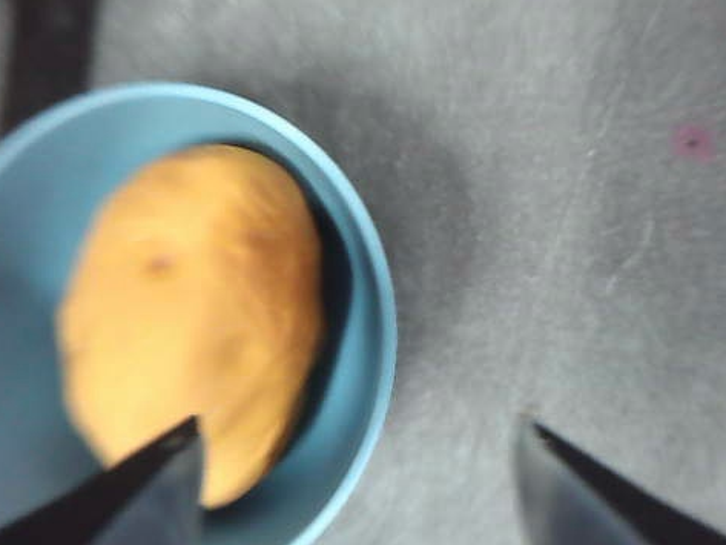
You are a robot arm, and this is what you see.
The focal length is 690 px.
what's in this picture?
A yellowish-brown, potato-like object in a blue bowl on a grey surface, with gripper fingertips at the bottom edge.
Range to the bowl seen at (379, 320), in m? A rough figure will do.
0.16 meters.
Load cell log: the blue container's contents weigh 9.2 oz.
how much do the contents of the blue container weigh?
9.2 oz
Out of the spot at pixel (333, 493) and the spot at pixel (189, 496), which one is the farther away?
The spot at pixel (333, 493).
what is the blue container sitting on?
A scuffed grey surface
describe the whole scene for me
A blue round container on the left holds a rounded, yellow-orange lump that looks like a potato. It sits on a scratched grey surface with a small pink mark at the upper right and a dark strip in the top-left corner. Two blurry dark gripper fingertips poke in from the bottom, one over the container and one over bare surface.
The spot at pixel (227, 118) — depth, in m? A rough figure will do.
0.18 meters.
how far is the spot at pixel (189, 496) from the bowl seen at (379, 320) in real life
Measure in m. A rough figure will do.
0.06 meters.
